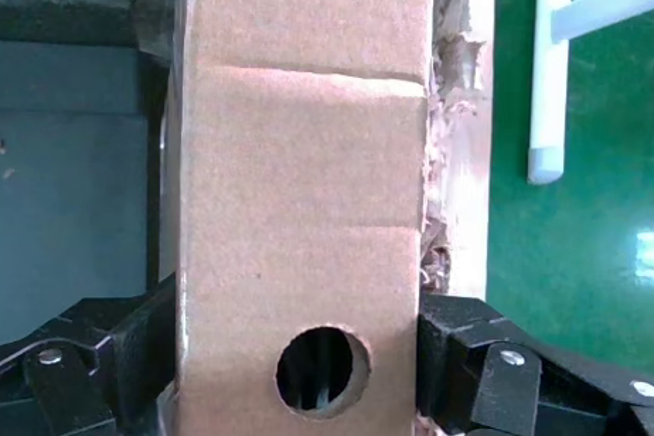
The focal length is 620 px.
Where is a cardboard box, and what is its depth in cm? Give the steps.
Location: (303, 12)
Endpoints: (178, 225), (419, 235)
Size in pixels = sqrt((419 - 178)^2 + (235 - 225)^2) = 241 px
Physical size ≈ 5.0 cm
Depth = focal length * physical size / size in pixels = 620 * 5.0 / 241 = 12.9 cm
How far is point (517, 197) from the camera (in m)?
1.149
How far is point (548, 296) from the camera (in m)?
1.198
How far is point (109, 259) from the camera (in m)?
0.390
